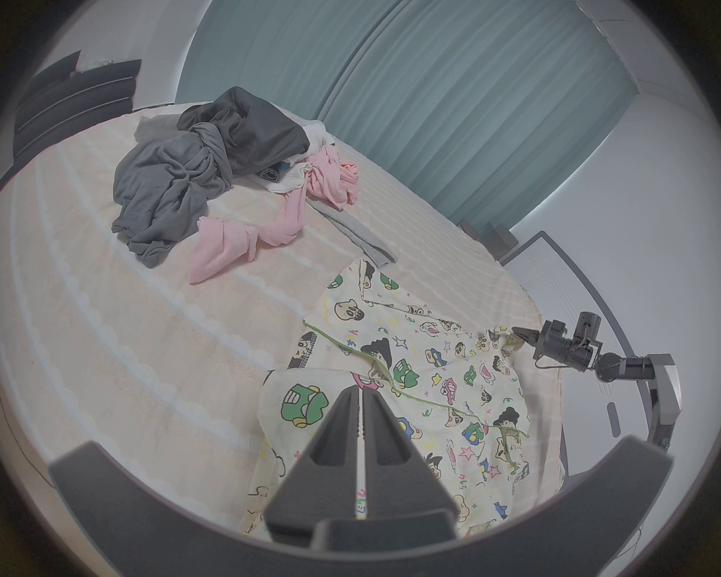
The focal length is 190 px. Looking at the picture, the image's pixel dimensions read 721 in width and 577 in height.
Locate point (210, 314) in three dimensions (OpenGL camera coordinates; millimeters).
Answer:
(-154, -27, -170)

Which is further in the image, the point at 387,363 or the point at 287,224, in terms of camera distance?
the point at 287,224

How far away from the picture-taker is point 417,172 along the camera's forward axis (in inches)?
49.06

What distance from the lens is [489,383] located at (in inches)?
14.05

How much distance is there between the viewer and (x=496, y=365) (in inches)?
16.19

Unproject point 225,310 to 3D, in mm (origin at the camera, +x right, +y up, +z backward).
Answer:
(-143, -23, -183)

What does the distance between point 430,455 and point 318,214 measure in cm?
45.1

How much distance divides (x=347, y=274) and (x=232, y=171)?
0.897 feet

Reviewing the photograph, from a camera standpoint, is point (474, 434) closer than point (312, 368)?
No

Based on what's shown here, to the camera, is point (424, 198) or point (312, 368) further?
point (424, 198)

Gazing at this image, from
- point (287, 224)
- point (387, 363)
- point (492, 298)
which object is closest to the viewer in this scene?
point (387, 363)

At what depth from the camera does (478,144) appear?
100.6 centimetres

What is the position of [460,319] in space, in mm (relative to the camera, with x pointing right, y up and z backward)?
(260, -79, -459)

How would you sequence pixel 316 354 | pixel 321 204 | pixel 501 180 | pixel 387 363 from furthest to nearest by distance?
1. pixel 501 180
2. pixel 321 204
3. pixel 387 363
4. pixel 316 354

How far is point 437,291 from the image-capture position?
47.1 cm

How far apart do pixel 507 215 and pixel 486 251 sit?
0.559 m

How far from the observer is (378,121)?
104.9cm

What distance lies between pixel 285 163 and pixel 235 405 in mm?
395

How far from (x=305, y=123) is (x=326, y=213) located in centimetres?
25.1

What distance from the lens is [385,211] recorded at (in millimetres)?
595

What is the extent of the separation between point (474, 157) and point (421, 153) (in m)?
0.382

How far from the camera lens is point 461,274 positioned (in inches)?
26.30

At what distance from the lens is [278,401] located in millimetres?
150
